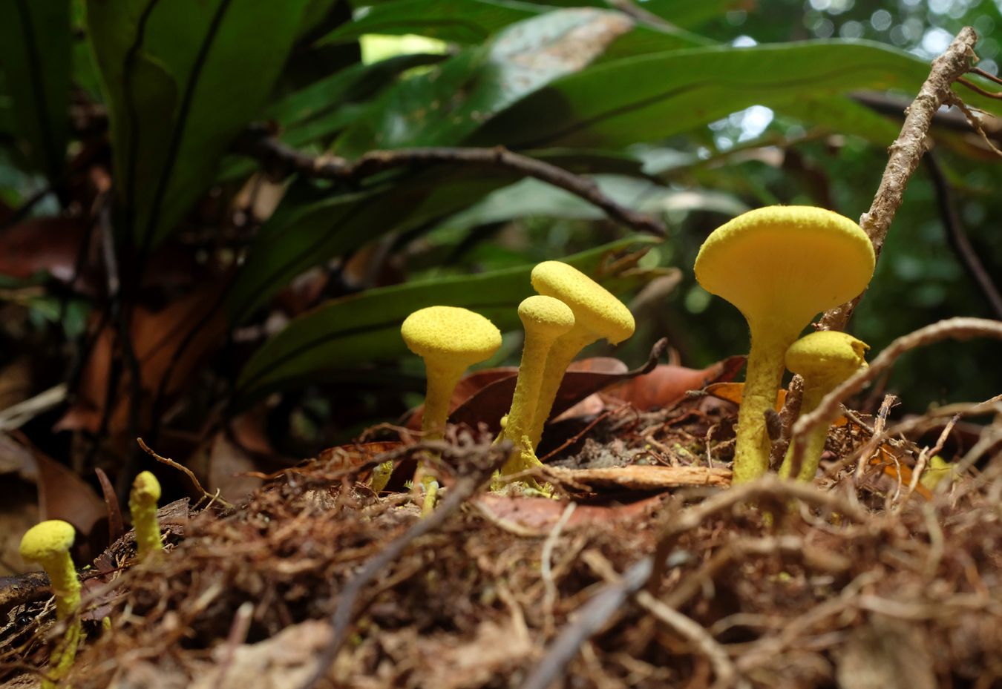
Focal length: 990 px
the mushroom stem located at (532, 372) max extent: 3.3 centimetres.
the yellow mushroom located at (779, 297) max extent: 4.8 centimetres.
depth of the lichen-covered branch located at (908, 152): 18.7 centimetres.
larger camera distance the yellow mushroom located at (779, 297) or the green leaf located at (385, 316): The green leaf.
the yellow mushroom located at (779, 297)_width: 2.7 centimetres.
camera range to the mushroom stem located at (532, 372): 18.6 centimetres.
